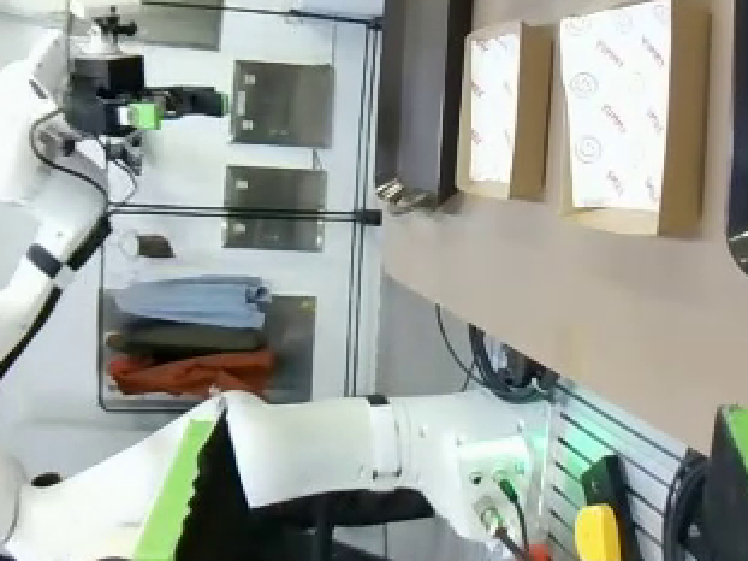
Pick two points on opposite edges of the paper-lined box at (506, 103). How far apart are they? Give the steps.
Real size ~ 14.6 cm
Edges: (500, 199), (511, 26)
Size in the image = sqrt((511 - 500)**2 + (199 - 26)**2) = 173 px
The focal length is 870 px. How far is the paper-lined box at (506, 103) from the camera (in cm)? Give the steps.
Depth = focal length * real size / size in the image = 870 * 14.6 / 173 = 73.4 cm
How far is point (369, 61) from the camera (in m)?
4.361
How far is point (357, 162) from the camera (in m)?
4.365
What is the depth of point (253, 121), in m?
4.204
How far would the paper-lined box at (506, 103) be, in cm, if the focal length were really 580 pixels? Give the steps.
Depth = focal length * real size / size in the image = 580 * 14.6 / 173 = 48.9 cm
